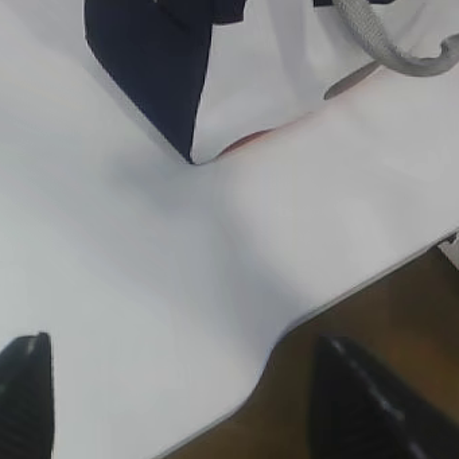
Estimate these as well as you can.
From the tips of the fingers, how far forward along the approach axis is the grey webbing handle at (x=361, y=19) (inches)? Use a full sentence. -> Along the gripper's pointing direction, the grey webbing handle at (x=361, y=19) lies ahead of the fingertips by 10.0 inches.
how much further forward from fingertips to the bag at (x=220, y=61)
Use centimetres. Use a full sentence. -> The axial distance from the jaws to the bag at (x=220, y=61) is 29.8 centimetres.
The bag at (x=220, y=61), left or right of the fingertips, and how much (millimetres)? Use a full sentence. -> The lateral offset of the bag at (x=220, y=61) from the gripper fingertips is 26 millimetres to the right.
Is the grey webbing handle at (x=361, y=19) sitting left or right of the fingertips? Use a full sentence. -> With the gripper as reference, the grey webbing handle at (x=361, y=19) sits to the right.
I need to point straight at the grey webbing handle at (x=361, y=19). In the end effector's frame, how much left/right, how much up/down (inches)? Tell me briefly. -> Move 3.7 inches to the right and 1.7 inches up.
